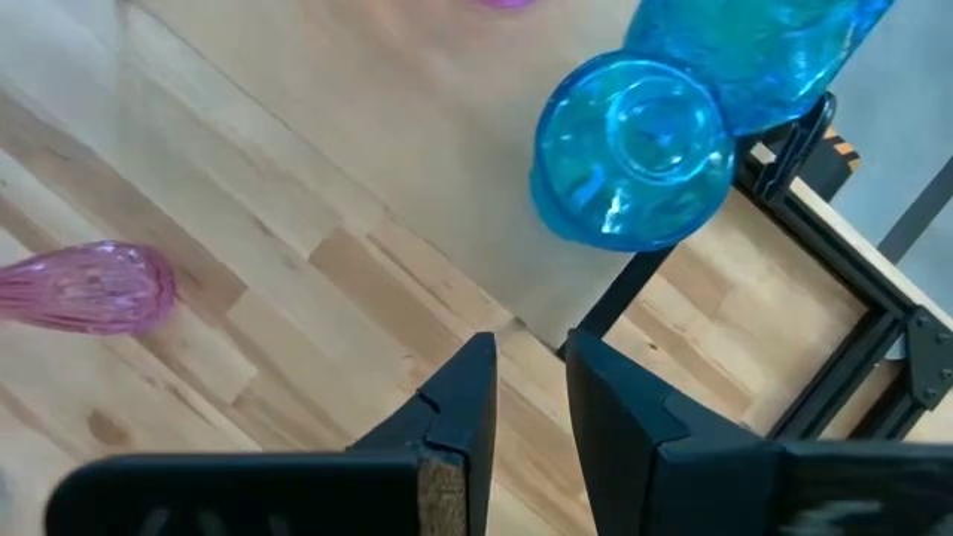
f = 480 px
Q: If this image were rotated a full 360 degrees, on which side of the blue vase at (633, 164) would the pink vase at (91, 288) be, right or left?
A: left
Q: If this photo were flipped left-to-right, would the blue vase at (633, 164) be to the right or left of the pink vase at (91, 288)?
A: left
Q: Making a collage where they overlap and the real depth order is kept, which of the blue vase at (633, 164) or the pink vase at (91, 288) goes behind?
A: the pink vase
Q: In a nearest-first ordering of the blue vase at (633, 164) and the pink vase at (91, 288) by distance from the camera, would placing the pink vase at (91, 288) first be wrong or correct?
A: wrong
